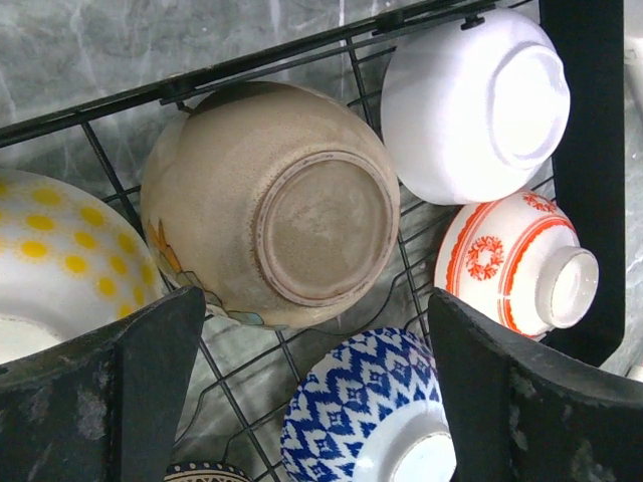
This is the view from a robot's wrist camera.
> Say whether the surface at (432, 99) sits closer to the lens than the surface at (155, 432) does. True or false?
False
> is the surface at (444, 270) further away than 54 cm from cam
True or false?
False
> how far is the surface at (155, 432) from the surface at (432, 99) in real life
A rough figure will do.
~18 cm
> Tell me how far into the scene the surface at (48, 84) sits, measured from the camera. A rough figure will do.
~18 cm
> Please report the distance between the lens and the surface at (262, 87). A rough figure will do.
~16 cm
